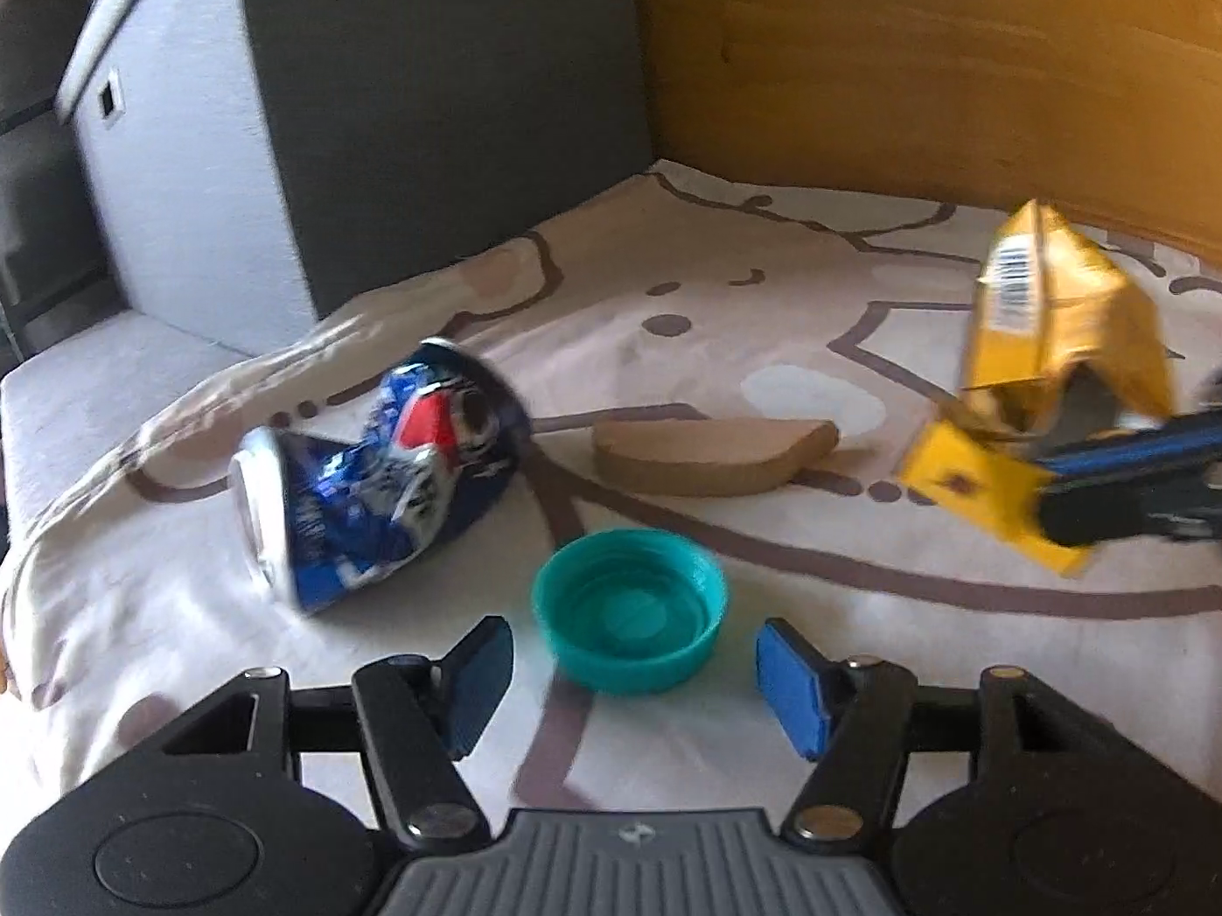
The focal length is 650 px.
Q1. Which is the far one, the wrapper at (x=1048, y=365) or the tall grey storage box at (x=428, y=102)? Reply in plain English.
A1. Between the wrapper at (x=1048, y=365) and the tall grey storage box at (x=428, y=102), the more distant from the lens is the tall grey storage box.

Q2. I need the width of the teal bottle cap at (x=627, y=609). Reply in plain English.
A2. A grasp on the teal bottle cap at (x=627, y=609) requires a jaw opening of about 5 centimeters.

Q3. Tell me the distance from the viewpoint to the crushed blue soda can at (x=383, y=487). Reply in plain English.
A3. The crushed blue soda can at (x=383, y=487) lies at roughly 18 centimeters from the camera.

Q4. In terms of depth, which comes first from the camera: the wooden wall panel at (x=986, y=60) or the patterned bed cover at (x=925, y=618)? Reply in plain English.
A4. In the depth comparison of the wooden wall panel at (x=986, y=60) and the patterned bed cover at (x=925, y=618), the closer one is the patterned bed cover.

